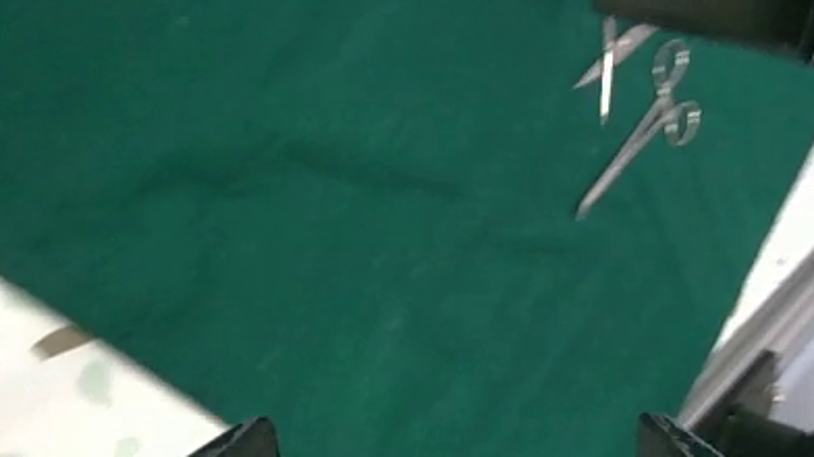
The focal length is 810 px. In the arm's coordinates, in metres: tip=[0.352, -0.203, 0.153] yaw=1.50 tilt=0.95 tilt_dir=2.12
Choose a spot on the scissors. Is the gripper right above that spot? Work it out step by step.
Scissors: pixel (669, 117)
Spot straight below the gripper: (108, 265)
Error right in the picture ≈ 0.326 m
Error up in the picture ≈ 0.008 m
Picture right, in the arm's axes = (cos(yaw), sin(yaw)) = (cos(1.50), sin(1.50)) = (0.071, 0.997)
Picture up, in the arm's axes = (-sin(yaw), cos(yaw)) = (-0.997, 0.071)
Move = error right × picture right + error up × picture up = 0.326 × (0.071, 0.997) + 0.008 × (-0.997, 0.071) = (0.015, 0.326) m
Goal = tip + move = (0.352, -0.203) + (0.015, 0.326) = (0.367, 0.123) m
Length of the move = √(0.015² + 0.326²) = 0.326 m
Lined up (within 0.02 m)? 0.326 ≥ 0.02, so no
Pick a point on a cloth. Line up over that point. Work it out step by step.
Cloth: pixel (219, 59)
Spot straight below the gripper: (108, 265)
Error right in the picture ≈ 0.042 m
Error up in the picture ≈ 0.055 m
Picture right, in the arm's axes = (cos(yaw), sin(yaw)) = (cos(1.50), sin(1.50)) = (0.071, 0.997)
Picture up, in the arm's axes = (-sin(yaw), cos(yaw)) = (-0.997, 0.071)
Move = error right × picture right + error up × picture up = 0.042 × (0.071, 0.997) + 0.055 × (-0.997, 0.071) = (-0.052, 0.046) m
Goal = tip + move = (0.352, -0.203) + (-0.052, 0.046) = (0.300, -0.157) m
Length of the move = √((-0.052)² + 0.046²) = 0.069 m
Lined up to begin with (within 0.02 m)? 0.069 ≥ 0.02, so no
